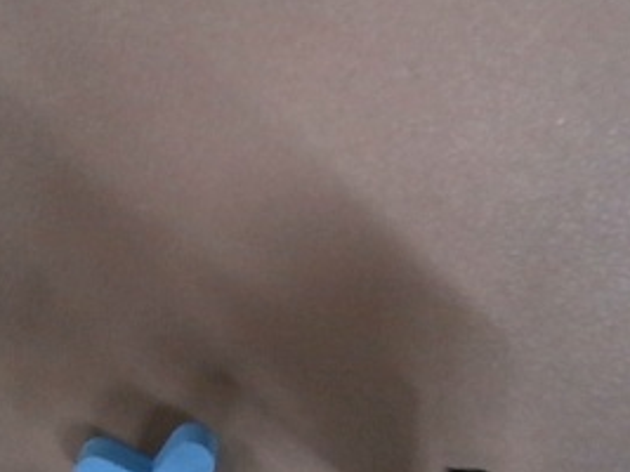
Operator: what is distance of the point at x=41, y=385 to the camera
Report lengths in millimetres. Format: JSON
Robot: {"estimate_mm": 159}
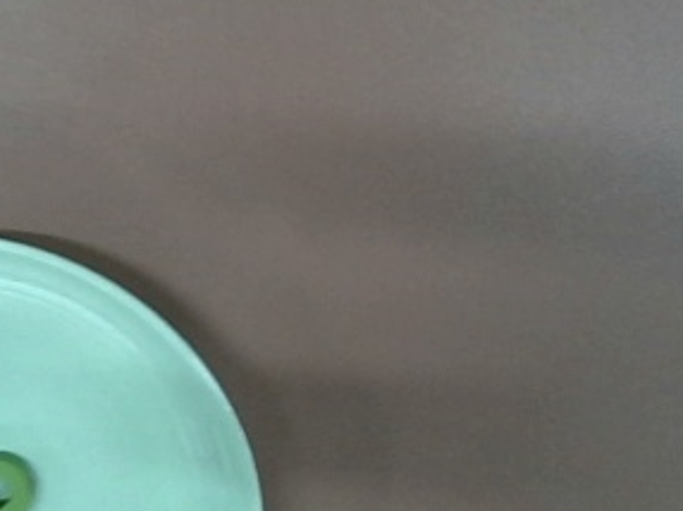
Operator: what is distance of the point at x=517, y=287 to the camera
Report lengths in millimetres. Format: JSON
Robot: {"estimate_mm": 325}
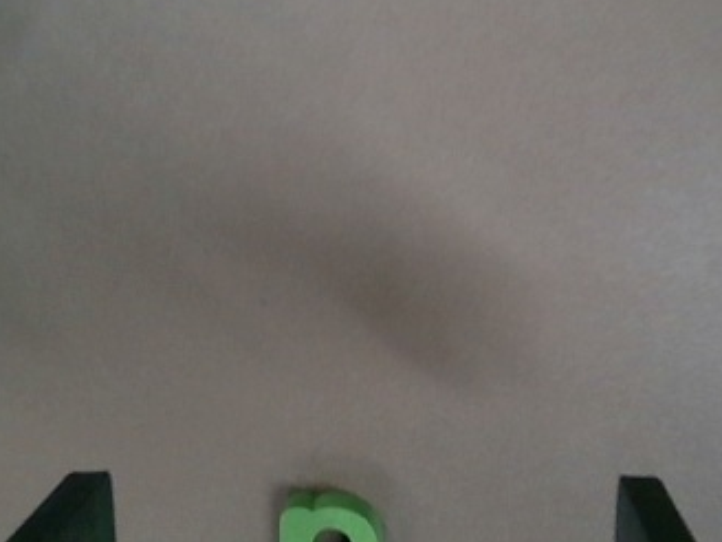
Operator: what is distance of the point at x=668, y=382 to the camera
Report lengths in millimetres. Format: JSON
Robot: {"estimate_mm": 207}
